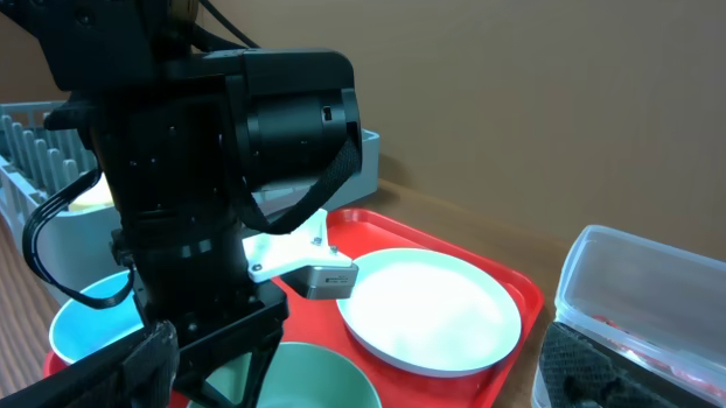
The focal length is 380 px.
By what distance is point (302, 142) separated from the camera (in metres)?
0.18

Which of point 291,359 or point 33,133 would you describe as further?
point 33,133

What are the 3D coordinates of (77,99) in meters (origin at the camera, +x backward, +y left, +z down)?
(-0.159, 0.122, -0.045)

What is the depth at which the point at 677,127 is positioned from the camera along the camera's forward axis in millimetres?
464

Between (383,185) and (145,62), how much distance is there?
588mm

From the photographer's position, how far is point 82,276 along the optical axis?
13.20 inches

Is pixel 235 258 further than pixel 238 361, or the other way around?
pixel 238 361

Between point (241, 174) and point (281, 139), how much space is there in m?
0.03

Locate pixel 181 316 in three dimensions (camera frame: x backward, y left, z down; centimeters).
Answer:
(-18.8, 9.1, 5.6)

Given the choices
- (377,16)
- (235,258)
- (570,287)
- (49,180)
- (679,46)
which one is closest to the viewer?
(235,258)

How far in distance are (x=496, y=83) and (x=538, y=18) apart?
0.329 ft

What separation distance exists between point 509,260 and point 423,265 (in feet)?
0.44

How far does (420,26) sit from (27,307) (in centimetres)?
62.5

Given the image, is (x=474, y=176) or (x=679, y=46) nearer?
(x=679, y=46)

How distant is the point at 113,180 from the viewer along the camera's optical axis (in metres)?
0.17

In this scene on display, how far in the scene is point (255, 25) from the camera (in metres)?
0.84

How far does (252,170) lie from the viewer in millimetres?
180

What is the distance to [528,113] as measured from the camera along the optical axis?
1.837ft

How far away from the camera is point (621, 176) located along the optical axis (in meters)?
0.51

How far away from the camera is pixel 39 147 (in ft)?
1.74

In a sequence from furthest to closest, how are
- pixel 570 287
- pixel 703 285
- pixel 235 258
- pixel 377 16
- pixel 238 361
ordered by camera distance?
pixel 377 16 → pixel 703 285 → pixel 570 287 → pixel 238 361 → pixel 235 258

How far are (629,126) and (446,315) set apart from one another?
0.35 meters

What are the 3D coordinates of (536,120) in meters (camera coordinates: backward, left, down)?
(-0.556, -0.255, -0.123)
